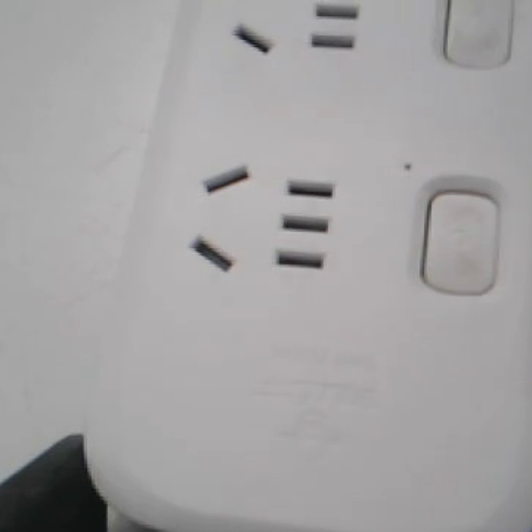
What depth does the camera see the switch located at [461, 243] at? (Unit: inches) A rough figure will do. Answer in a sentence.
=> In this image, the depth of the switch located at [461, 243] is roughly 4 in.
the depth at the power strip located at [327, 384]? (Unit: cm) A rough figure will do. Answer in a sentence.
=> Measured from the camera, the power strip located at [327, 384] is 10 cm away.
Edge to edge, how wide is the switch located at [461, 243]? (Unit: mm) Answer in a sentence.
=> Width-wise, the switch located at [461, 243] comes in at 11 mm.
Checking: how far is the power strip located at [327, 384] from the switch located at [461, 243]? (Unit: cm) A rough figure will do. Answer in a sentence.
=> From the power strip located at [327, 384] to the switch located at [461, 243] it is 3 cm.
